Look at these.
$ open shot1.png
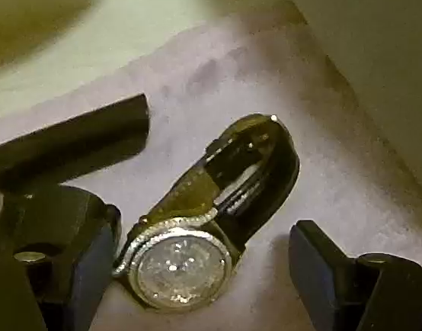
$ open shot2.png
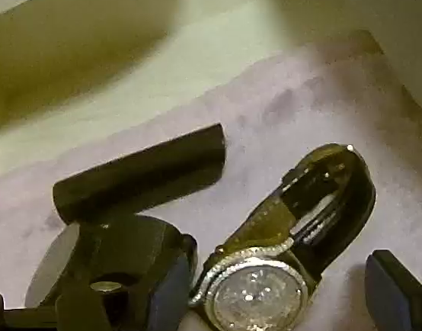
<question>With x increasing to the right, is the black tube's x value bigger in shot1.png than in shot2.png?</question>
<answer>no</answer>
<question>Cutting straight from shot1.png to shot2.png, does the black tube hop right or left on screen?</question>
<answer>right</answer>
